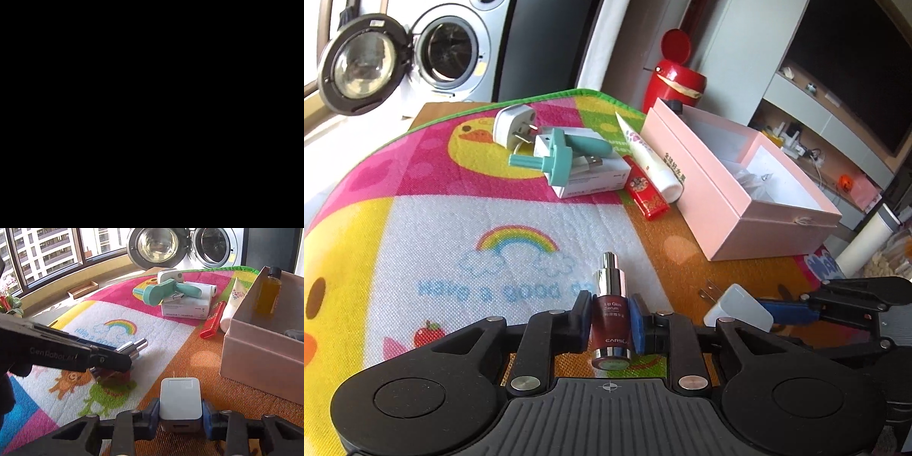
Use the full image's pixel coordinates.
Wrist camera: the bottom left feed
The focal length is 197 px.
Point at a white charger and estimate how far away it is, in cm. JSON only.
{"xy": [180, 401], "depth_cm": 12.9}
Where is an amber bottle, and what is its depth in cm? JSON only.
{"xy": [268, 294], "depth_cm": 24.9}
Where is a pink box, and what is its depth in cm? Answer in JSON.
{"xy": [295, 360], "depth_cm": 14.5}
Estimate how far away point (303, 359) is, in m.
0.142
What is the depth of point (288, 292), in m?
0.281
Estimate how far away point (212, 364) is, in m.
0.211
